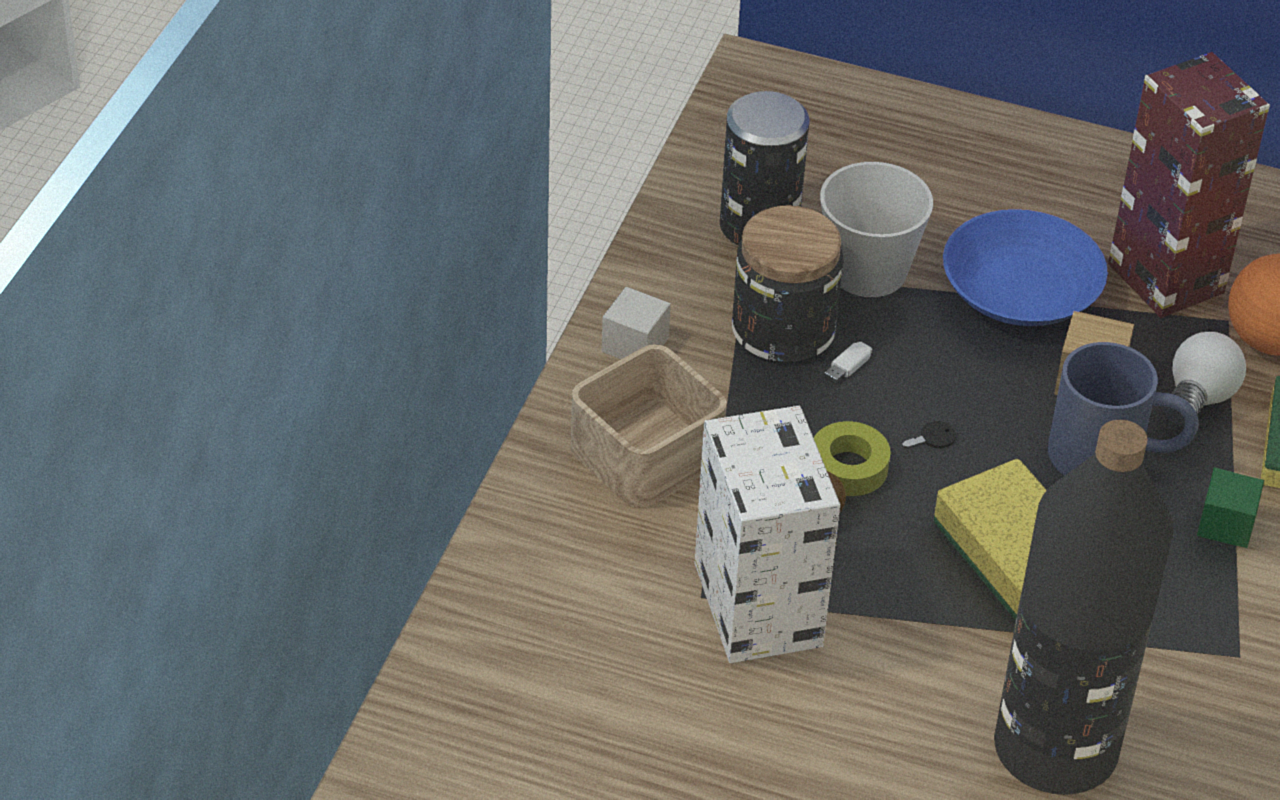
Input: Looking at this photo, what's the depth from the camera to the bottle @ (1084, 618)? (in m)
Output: Somewhere near 1.89 metres.
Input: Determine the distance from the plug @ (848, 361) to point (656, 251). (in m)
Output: Looks like 0.20 metres.
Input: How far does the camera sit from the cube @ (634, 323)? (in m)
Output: It's 2.28 metres away.
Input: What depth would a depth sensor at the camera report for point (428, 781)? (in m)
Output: Around 2.01 metres.
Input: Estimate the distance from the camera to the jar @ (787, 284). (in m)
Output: I'd estimate 2.25 metres.
